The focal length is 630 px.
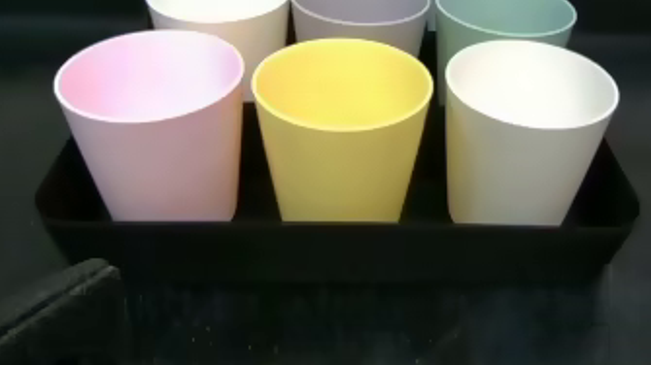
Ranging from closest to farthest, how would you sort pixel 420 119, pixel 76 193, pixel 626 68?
1. pixel 420 119
2. pixel 76 193
3. pixel 626 68

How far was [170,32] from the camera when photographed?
287 millimetres

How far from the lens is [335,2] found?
14.75 inches

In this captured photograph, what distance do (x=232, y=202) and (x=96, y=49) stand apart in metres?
0.094

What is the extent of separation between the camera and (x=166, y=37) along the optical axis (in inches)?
11.33

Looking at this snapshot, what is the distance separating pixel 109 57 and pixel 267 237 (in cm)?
10.7

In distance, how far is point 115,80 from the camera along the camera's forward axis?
0.289m

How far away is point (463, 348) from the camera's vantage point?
0.267m

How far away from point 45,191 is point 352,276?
13.8 centimetres

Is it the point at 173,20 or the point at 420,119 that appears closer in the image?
the point at 420,119

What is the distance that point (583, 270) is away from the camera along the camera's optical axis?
0.919 feet

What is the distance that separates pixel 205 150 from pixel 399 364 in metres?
0.119

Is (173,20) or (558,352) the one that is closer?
(558,352)

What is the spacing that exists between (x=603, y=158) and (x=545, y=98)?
0.050 meters

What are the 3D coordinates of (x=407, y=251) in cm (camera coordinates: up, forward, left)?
(-2.9, 27.3, -3.6)

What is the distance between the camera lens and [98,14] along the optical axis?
0.499 metres

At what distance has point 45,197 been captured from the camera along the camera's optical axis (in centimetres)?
28.6

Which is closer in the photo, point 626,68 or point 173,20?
point 173,20

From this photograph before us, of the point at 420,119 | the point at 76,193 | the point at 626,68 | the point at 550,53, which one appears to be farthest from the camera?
the point at 626,68

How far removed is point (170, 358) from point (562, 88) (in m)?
0.207

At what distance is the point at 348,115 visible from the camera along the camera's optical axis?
0.300m

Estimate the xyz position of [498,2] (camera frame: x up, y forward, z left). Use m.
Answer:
(0.109, 0.365, -0.105)

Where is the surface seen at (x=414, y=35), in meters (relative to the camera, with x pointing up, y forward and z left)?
(0.080, 0.337, -0.050)
